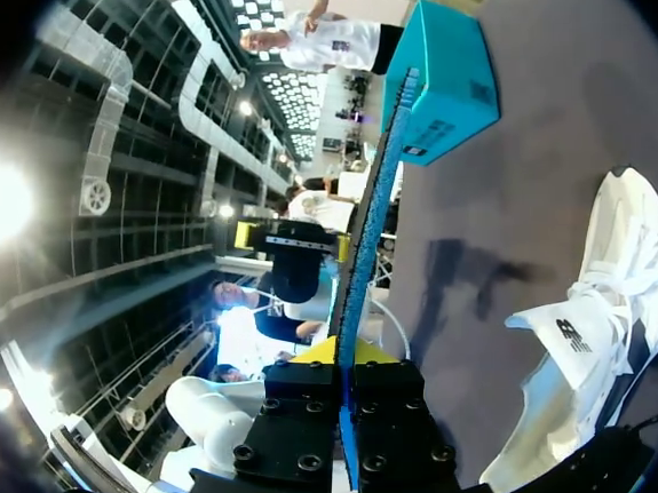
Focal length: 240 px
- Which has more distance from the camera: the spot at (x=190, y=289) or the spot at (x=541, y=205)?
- The spot at (x=190, y=289), by depth.
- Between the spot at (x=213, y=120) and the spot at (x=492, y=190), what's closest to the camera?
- The spot at (x=492, y=190) is nearer the lens.
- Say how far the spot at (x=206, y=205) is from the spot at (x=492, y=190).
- It's about 6.8 metres.
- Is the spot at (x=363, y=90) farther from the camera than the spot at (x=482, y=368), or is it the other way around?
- The spot at (x=363, y=90), by depth.
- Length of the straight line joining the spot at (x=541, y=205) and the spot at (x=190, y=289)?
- 6.9 metres
